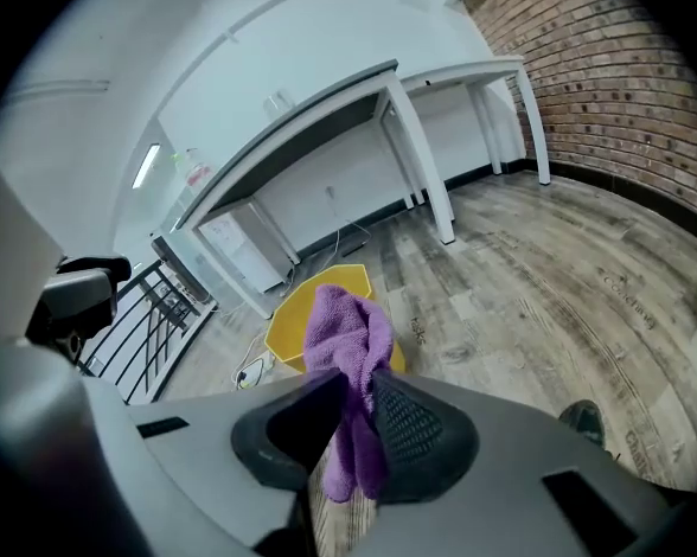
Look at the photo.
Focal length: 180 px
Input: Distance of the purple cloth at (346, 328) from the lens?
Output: 0.121 meters.
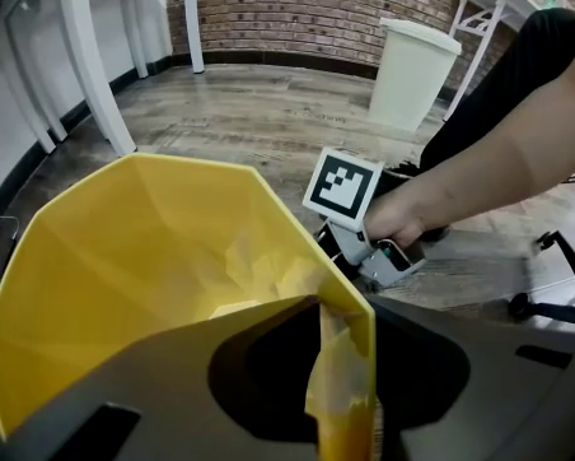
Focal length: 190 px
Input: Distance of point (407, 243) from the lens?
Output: 0.194 meters.
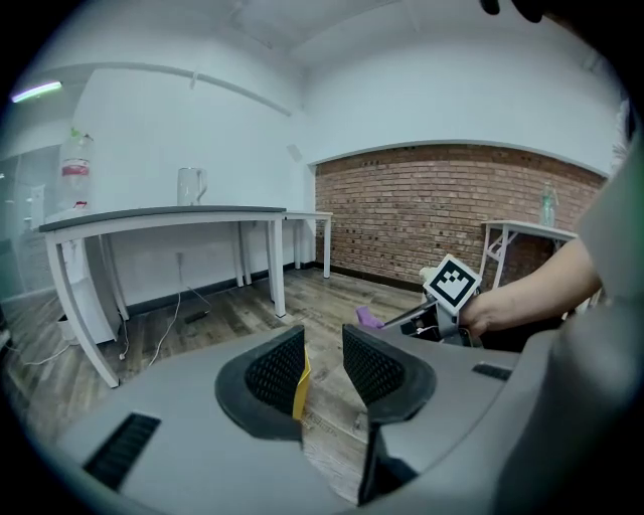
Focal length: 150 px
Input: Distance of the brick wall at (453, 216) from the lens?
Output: 1.125 meters.
